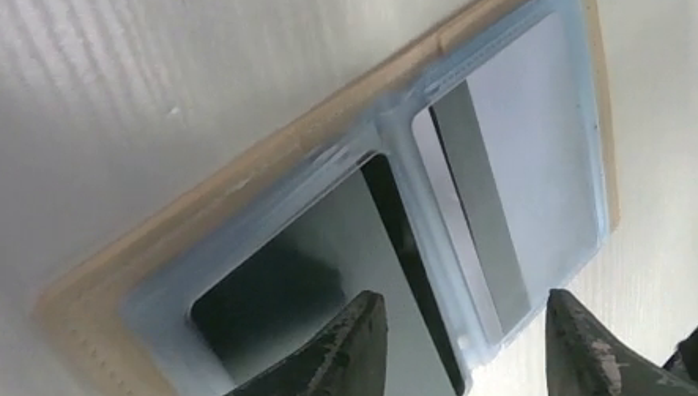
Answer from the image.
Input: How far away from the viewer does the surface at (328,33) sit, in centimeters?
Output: 14.8
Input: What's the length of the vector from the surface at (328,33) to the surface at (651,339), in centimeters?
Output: 23.5
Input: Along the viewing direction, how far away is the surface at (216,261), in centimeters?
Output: 13.1
